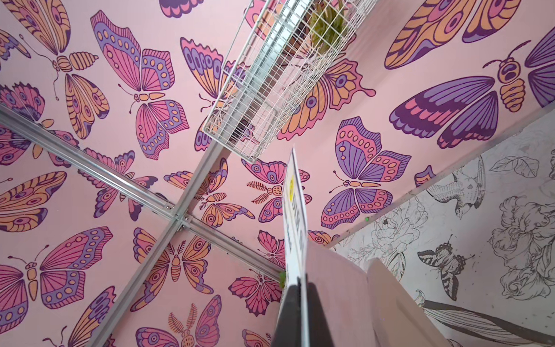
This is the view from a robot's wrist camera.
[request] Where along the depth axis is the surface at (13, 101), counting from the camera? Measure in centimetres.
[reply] The camera is 70.2cm from the surface at (13, 101).
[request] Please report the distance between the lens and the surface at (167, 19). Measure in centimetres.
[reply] Close to 46.0cm.
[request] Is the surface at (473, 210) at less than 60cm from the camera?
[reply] Yes
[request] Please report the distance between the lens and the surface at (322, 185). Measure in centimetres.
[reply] I'd say 61.0cm.
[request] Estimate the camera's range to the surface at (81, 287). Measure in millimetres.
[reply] Maybe 640mm.
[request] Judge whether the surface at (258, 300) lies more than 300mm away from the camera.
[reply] Yes
